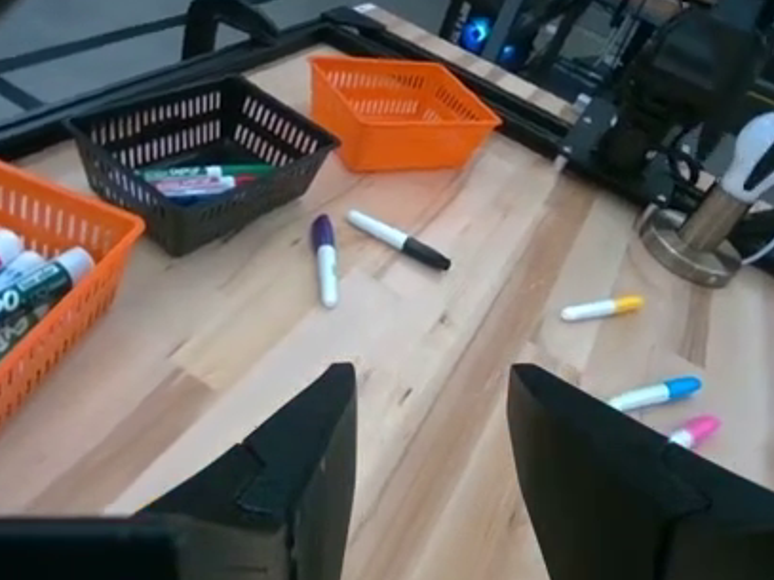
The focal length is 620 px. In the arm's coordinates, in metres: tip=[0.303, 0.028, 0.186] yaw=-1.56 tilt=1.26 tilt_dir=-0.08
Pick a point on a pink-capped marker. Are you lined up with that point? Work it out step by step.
Pink-capped marker: pixel (702, 426)
Going straight down, the gripper lands: below the picture
Offset right in the picture: about 0.264 m
Offset up in the picture: about 0.191 m
Picture right, in the arm's axes = (cos(yaw), sin(yaw)) = (cos(-1.56), sin(-1.56)) = (0.011, -1.000)
Picture up, in the arm's axes = (-sin(yaw), cos(yaw)) = (1.000, 0.011)
Move = offset right * picture right + offset up * picture up = 0.264 * (0.011, -1.000) + 0.191 * (1.000, 0.011) = (0.194, -0.262) m
Goal = tip + move = (0.303, 0.028) + (0.194, -0.262) = (0.497, -0.234) m
Length of the move = sqrt(0.194^2 + (-0.262)^2) = 0.326 m
Lined up (within 0.02 m)? 0.326 >= 0.02, so no
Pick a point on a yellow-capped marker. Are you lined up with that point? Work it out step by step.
Yellow-capped marker: pixel (626, 303)
Going straight down, the gripper lands: below the picture
Offset right in the picture: about 0.242 m
Offset up in the picture: about 0.306 m
Picture right, in the arm's axes = (cos(yaw), sin(yaw)) = (cos(-1.56), sin(-1.56)) = (0.011, -1.000)
Picture up, in the arm's axes = (-sin(yaw), cos(yaw)) = (1.000, 0.011)
Move = offset right * picture right + offset up * picture up = 0.242 * (0.011, -1.000) + 0.306 * (1.000, 0.011) = (0.309, -0.239) m
Goal = tip + move = (0.303, 0.028) + (0.309, -0.239) = (0.612, -0.211) m
Length of the move = sqrt(0.309^2 + (-0.239)^2) = 0.391 m
Lined up (within 0.02 m)? 0.391 >= 0.02, so no
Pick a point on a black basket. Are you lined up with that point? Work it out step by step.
Black basket: pixel (215, 122)
Going straight down, the gripper lands: below the picture
Offset right in the picture: about -0.107 m
Offset up in the picture: about 0.393 m
Picture right, in the arm's axes = (cos(yaw), sin(yaw)) = (cos(-1.56), sin(-1.56)) = (0.011, -1.000)
Picture up, in the arm's axes = (-sin(yaw), cos(yaw)) = (1.000, 0.011)
Move = offset right * picture right + offset up * picture up = -0.107 * (0.011, -1.000) + 0.393 * (1.000, 0.011) = (0.392, 0.111) m
Goal = tip + move = (0.303, 0.028) + (0.392, 0.111) = (0.695, 0.139) m
Length of the move = sqrt(0.392^2 + 0.111^2) = 0.407 m
Lined up (within 0.02 m)? 0.407 >= 0.02, so no
